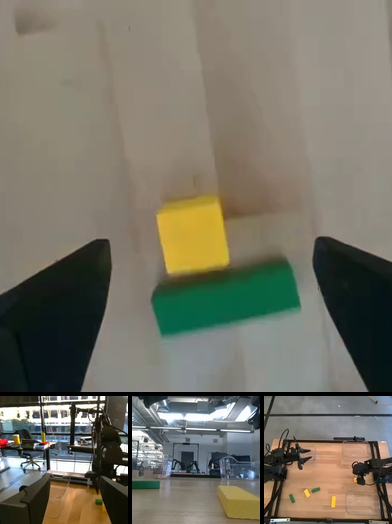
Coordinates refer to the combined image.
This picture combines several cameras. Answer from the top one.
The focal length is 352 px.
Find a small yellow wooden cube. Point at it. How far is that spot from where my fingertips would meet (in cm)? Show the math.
Where the fingertips would meet: pixel (212, 252), depth ≈ 10.9 cm
Small yellow wooden cube: pixel (192, 233), depth ≈ 15.4 cm
Ahead = object depth - fingertip depth = 15.4 - 10.9 = 4.5 cm
Right of the fingertips ≈ -0.5 cm
Down from the fingertips ≈ -0.1 cm
Straight-line distance = √(ahead² + right² + down²) = √(4.5² + (-0.5)² + (-0.1)²) = 4.5 cm
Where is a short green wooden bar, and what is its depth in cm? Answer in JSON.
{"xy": [225, 296], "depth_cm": 16.7}
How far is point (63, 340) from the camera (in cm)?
7.7
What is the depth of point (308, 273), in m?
0.182
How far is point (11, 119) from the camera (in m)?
0.188
